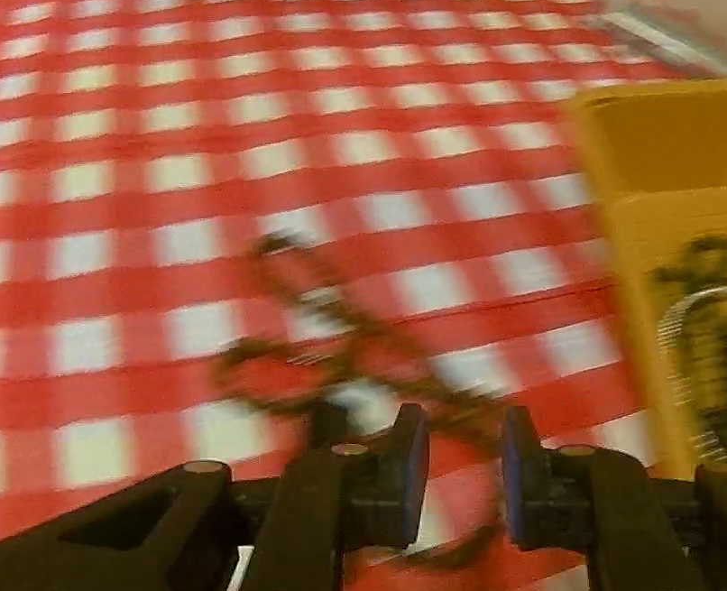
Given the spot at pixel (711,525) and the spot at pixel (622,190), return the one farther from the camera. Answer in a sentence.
Of the spot at pixel (711,525) and the spot at pixel (622,190), the more remote from the camera is the spot at pixel (622,190).
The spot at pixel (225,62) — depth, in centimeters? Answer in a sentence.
Relative to the camera, the spot at pixel (225,62) sits at a depth of 43.5 cm.
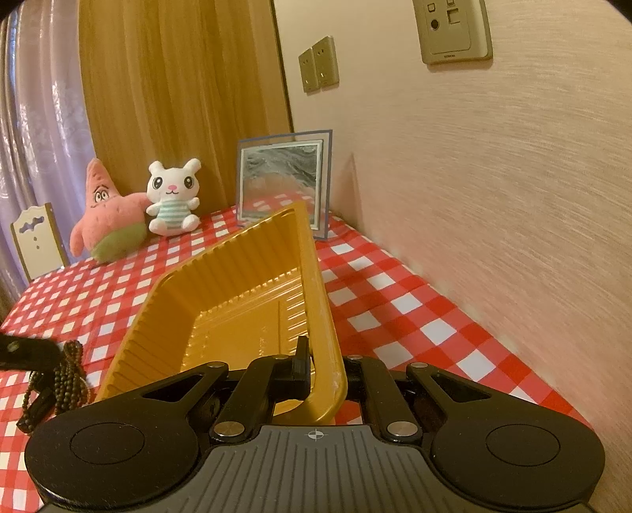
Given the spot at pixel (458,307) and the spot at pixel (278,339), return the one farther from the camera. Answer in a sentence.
Of the spot at pixel (458,307) and the spot at pixel (278,339), the more remote from the camera is the spot at pixel (458,307).
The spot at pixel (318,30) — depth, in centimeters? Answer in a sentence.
Relative to the camera, the spot at pixel (318,30) sits at a depth of 37.7 cm.
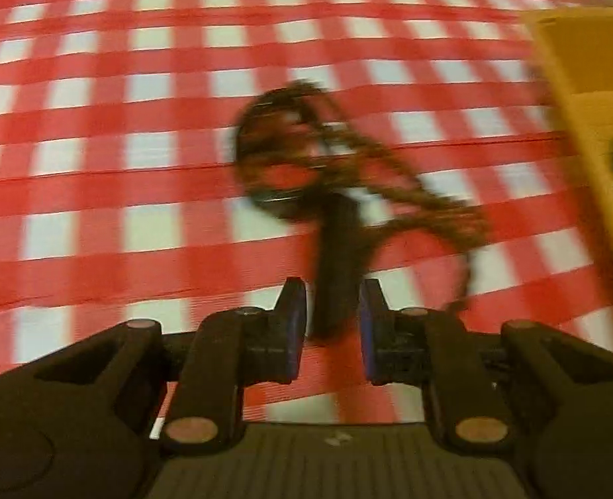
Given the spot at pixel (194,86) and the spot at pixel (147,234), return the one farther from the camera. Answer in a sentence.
Of the spot at pixel (194,86) and the spot at pixel (147,234), the more remote from the camera is the spot at pixel (194,86).
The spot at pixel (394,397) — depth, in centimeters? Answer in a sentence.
Relative to the camera, the spot at pixel (394,397) sits at a depth of 20.5 cm.
